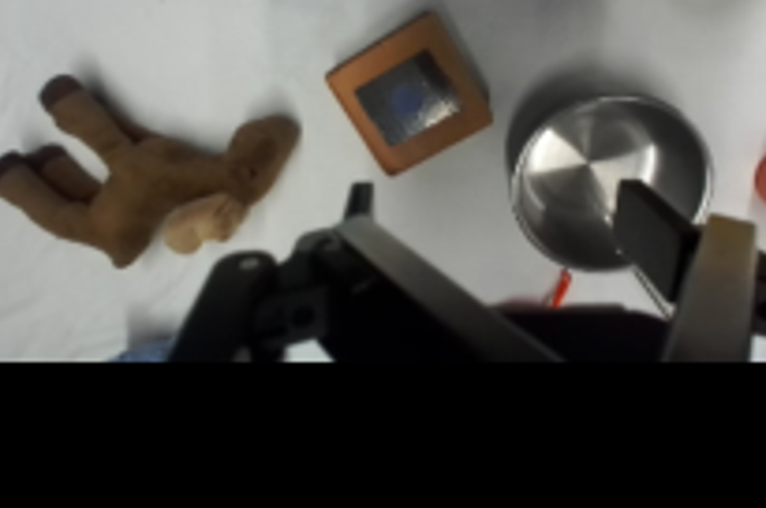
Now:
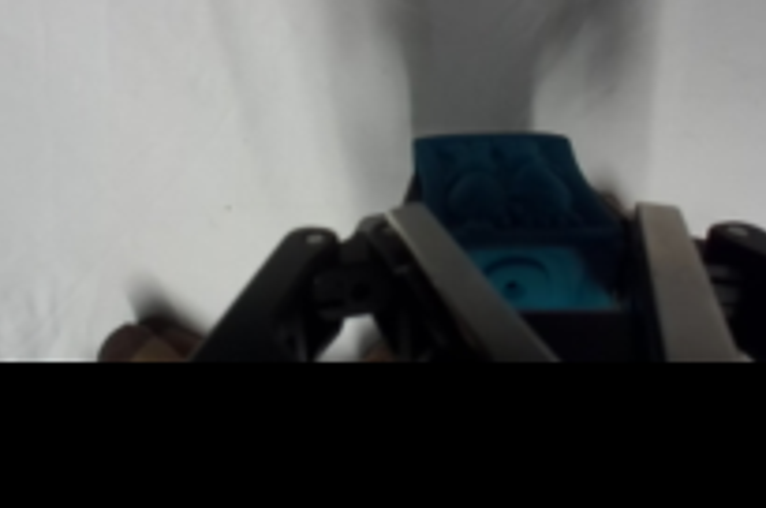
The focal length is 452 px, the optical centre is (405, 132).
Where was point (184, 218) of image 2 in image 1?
[128, 4]
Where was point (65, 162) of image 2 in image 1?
out of view
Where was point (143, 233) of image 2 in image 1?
[94, 15]
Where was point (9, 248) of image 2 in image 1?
out of view
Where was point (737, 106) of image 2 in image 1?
out of view
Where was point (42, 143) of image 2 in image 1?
out of view
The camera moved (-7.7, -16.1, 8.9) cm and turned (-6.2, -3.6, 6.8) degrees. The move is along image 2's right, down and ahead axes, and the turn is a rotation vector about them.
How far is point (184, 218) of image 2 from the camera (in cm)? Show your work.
Match in image 1: (128, 4)
Lens distortion: small
Without the rotation = (128, 4) rotated by (6.2, 3.6, -6.8) degrees = (142, -12)
Disparity in y = -12 - 218 = -230 px
Pixels from centre = -12 - 132 = -144 px
Depth = (focal length × move down - pixels from centre × move ahead) / disparity = (452 × (-16.1) - (-144) × 8.9) / (-230) = (-7277.2 - (-1281.6)) / (-230) = -5995.6 / (-230) = 26.1 cm
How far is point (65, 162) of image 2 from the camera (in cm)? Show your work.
Match in image 1: out of view, so can't triangulate
Estimated depth ≈ 25.2 cm
